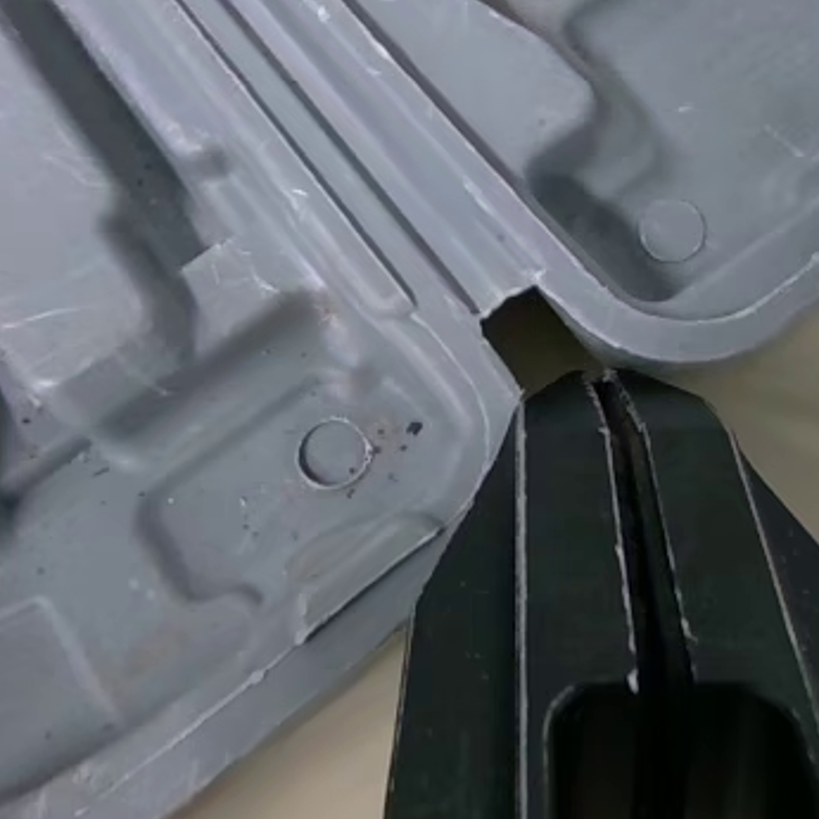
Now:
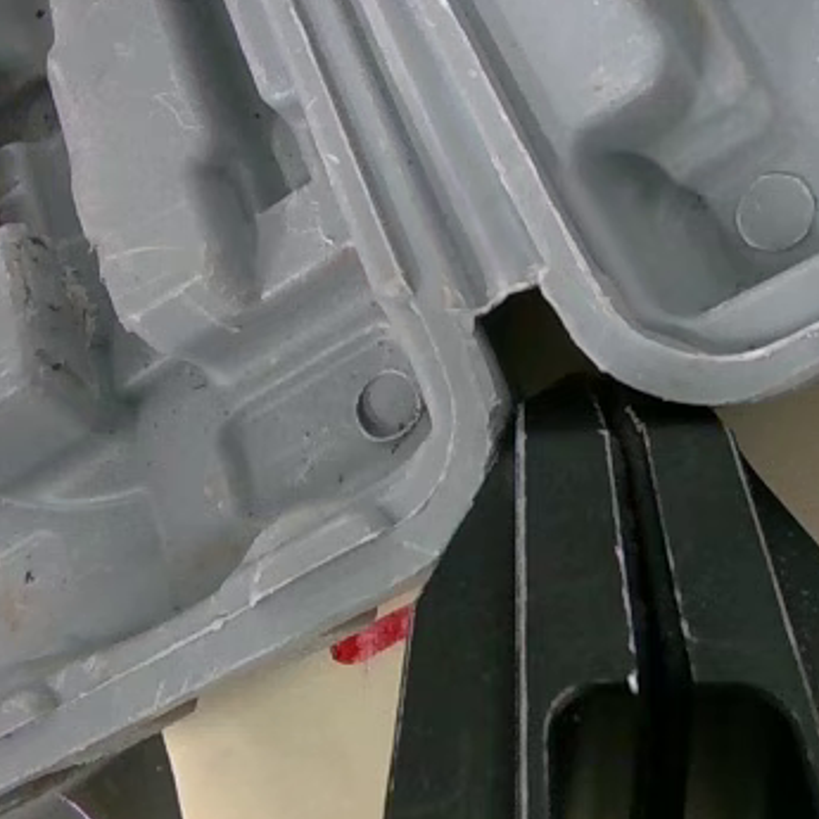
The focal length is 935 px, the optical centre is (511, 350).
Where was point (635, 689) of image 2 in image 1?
on the gripper
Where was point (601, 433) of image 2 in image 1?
on the gripper
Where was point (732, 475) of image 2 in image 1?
on the gripper
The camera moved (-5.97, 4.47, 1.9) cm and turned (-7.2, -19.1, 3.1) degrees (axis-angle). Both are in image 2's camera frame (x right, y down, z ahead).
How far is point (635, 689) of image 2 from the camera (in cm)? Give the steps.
In image 1: it moves with the camera, so can't triangulate
Depth: about 5.8 cm
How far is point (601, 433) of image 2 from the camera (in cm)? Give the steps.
In image 1: it moves with the camera, so can't triangulate
Depth: about 8.3 cm
